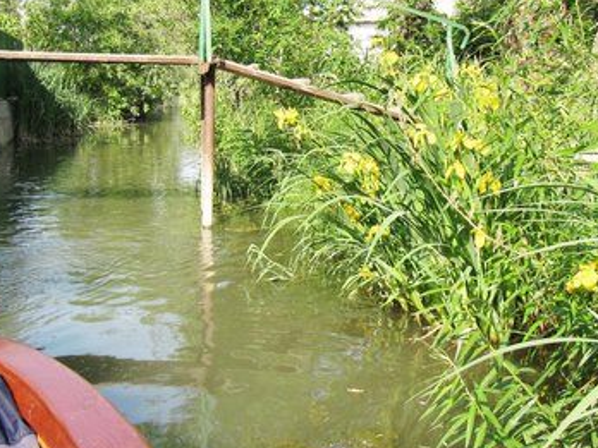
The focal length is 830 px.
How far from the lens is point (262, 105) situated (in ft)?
36.2

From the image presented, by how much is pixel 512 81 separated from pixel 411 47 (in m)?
2.07

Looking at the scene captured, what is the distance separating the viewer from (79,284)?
6672 mm

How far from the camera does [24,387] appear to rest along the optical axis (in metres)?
2.46

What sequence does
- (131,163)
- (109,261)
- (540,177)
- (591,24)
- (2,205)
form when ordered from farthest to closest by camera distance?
(131,163)
(2,205)
(109,261)
(591,24)
(540,177)

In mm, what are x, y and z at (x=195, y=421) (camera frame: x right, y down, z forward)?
(-497, 952, 4078)

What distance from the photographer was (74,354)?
5.05 metres

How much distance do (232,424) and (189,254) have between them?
3751mm

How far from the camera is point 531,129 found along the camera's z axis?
159 inches

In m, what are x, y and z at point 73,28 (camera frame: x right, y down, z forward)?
(-6.74, -5.88, 25.06)

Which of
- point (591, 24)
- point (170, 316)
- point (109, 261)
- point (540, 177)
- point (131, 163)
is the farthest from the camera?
point (131, 163)

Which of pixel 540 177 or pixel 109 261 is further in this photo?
pixel 109 261

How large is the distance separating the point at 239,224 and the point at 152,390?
4.54 meters

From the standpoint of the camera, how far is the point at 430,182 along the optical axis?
155 inches

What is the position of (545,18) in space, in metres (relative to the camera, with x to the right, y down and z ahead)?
(1.39, -1.16, 4.52)

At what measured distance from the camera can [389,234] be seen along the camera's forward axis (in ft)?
14.9

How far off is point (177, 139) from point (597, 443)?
63.9ft

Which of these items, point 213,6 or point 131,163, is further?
point 131,163

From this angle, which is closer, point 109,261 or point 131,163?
point 109,261

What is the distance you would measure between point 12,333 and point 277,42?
622 cm

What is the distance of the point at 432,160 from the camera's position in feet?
13.1

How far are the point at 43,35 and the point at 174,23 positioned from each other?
5227 mm

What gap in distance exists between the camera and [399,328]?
17.4 ft
